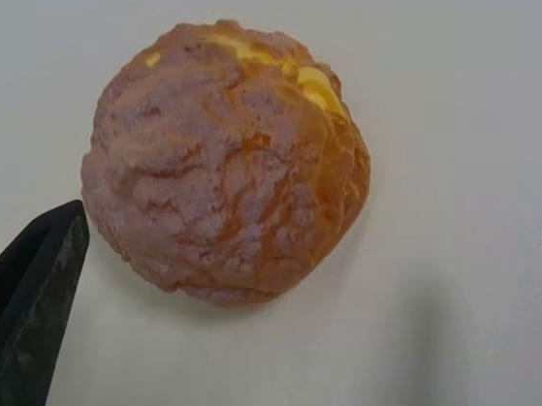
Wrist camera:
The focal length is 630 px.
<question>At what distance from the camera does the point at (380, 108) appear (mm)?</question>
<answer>193 mm</answer>
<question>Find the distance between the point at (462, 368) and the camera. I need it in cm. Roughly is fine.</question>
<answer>17 cm</answer>
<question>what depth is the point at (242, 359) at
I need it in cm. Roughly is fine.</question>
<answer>19 cm</answer>
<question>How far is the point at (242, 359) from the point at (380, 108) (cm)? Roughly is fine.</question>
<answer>9 cm</answer>
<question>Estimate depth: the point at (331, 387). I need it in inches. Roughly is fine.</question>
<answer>7 in</answer>
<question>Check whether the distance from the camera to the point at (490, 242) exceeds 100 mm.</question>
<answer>Yes</answer>
